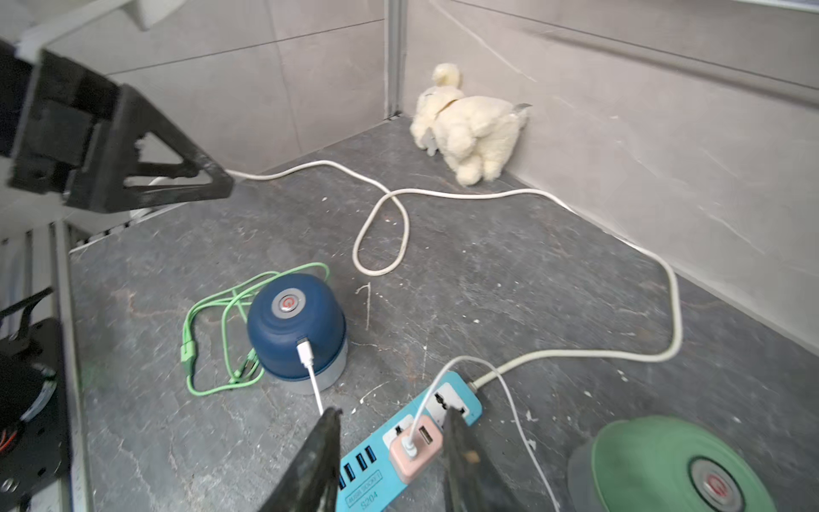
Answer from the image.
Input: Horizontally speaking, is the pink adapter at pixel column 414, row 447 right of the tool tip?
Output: Yes.
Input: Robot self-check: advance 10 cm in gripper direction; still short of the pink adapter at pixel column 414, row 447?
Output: No.
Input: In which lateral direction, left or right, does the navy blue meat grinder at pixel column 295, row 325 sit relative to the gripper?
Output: left
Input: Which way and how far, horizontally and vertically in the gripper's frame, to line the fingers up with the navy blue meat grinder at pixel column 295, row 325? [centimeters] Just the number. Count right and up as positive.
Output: (-8.7, -7.1)
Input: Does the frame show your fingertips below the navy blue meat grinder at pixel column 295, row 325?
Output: Yes.
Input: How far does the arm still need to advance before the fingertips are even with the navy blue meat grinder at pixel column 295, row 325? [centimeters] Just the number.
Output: 13.2
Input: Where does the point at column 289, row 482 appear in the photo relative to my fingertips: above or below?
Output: Below.
